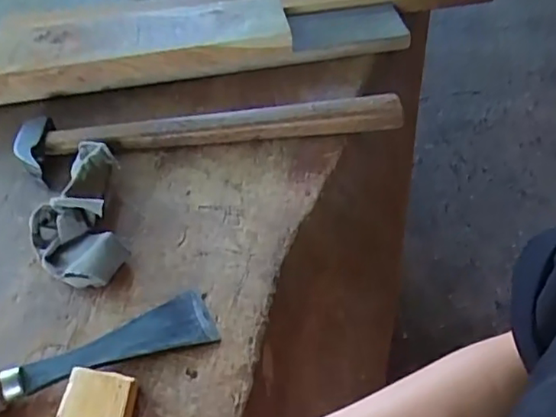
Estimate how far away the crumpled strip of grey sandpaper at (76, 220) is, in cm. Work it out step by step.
Opposite edges: (83, 141), (102, 286)
Physical size parallel to the image plane ≈ 12.4 cm
Size in the image = √((102 - 83)² + (286 - 141)²) = 146 px
Focal length ≈ 590 px
Distance from the camera = focal length · physical size / size in the image = 590 · 12.4 / 146 = 50.1 cm
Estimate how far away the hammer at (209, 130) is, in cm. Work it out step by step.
Opposite edges: (12, 150), (403, 123)
Physical size parallel to the image plane ≈ 37.4 cm
Size in the image = √((403 - 12)² + (150 - 123)²) = 392 px
Distance from the camera = focal length · physical size / size in the image = 590 · 37.4 / 392 = 56.3 cm
